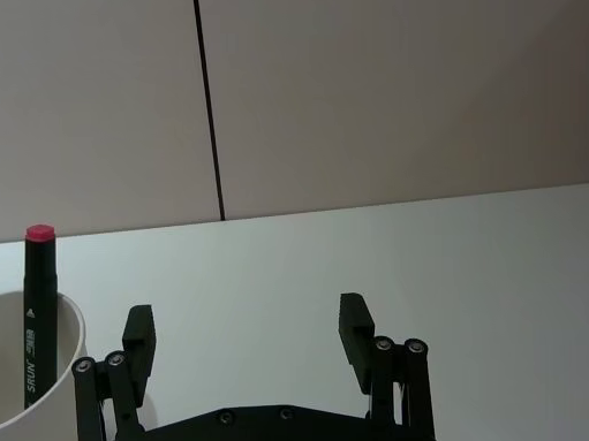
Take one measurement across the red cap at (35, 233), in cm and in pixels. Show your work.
Physical size ≈ 1.3 cm
Edges: (25, 233), (54, 233)
Size in the image = 54 - 25 = 29 px
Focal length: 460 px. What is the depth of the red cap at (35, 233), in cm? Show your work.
Depth = focal length × physical size / size in the image = 460 × 1.3 / 29 = 20.6 cm
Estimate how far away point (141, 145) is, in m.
0.427
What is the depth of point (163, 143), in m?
0.427
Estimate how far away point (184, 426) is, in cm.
11.4
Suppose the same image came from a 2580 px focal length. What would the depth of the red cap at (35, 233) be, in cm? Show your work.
Depth = focal length × physical size / size in the image = 2580 × 1.3 / 29 = 115.7 cm
